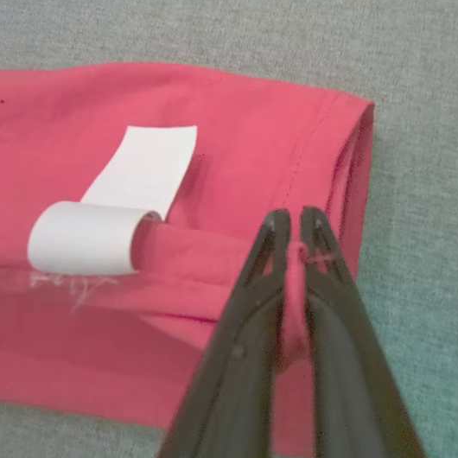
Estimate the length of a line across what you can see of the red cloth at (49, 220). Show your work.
Real span ≈ 12.4 cm
Opposite edges: (43, 406), (55, 70)
Apparent span = √((55 − 43)² + (406 − 70)²) = 336 px
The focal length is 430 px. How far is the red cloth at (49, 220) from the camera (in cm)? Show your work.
Depth = focal length × real span / apparent span = 430 × 12.4 / 336 = 15.9 cm
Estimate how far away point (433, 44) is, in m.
0.18
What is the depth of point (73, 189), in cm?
13.8
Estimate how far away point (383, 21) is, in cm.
18.4
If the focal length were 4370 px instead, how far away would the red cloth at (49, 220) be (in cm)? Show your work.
Depth = focal length × real span / apparent span = 4370 × 12.4 / 336 = 161.3 cm
